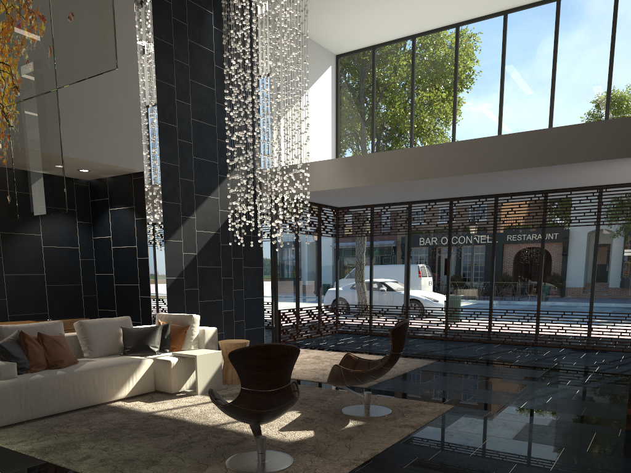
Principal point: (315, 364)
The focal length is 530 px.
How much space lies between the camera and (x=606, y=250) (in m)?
9.09

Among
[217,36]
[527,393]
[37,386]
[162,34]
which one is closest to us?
[37,386]

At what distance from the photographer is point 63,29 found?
2.43 meters

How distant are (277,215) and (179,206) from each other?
2353mm

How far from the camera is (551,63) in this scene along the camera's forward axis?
30.0 ft

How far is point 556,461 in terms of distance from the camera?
3863mm

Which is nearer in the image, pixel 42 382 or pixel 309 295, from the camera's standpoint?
pixel 42 382

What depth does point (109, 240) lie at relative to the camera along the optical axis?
26.7 ft

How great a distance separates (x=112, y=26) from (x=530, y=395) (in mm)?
5260

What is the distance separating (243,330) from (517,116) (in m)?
6.26

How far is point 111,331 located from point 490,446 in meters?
4.40

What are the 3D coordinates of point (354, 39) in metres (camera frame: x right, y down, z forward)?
(0.76, -6.44, 10.52)

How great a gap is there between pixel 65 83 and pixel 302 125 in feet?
28.9

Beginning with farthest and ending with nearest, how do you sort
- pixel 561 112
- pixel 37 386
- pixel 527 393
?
pixel 561 112, pixel 527 393, pixel 37 386

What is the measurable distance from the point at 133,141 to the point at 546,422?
250 inches

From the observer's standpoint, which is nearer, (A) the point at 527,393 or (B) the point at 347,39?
(A) the point at 527,393

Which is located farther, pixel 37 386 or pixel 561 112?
pixel 561 112

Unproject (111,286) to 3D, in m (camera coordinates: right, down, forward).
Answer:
(-3.17, -1.21, 8.27)

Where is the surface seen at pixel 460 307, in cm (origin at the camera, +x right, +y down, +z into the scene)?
(289, -114, 1063)

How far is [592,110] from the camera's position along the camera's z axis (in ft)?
29.2

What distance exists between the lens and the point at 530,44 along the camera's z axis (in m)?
9.27

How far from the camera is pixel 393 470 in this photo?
371cm

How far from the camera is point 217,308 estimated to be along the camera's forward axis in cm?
898
